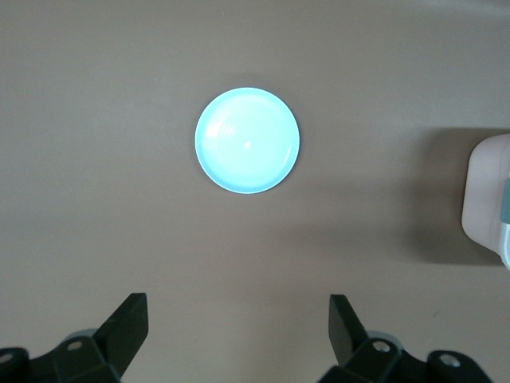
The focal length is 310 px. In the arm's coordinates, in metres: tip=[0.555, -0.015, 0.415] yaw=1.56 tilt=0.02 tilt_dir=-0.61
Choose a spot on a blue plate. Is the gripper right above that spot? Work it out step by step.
Blue plate: at (248, 141)
Where the gripper would land: (255, 204)
Gap right in the image ≈ -0.009 m
Gap up in the image ≈ 0.117 m
Image right, in the arm's axes = (cos(yaw), sin(yaw)) = (cos(1.56), sin(1.56)) = (0.011, 1.000)
Image up, in the arm's axes = (-sin(yaw), cos(yaw)) = (-1.000, 0.011)
Move = gap right * image right + gap up * image up = -0.009 * (0.011, 1.000) + 0.117 * (-1.000, 0.011) = (-0.117, -0.008) m
Goal = tip + move = (0.555, -0.015) + (-0.117, -0.008) = (0.438, -0.023) m
Distance to move = sqrt((-0.117)^2 + (-0.008)^2) = 0.117 m
Lined up (within 0.02 m)? 0.117 >= 0.02, so no
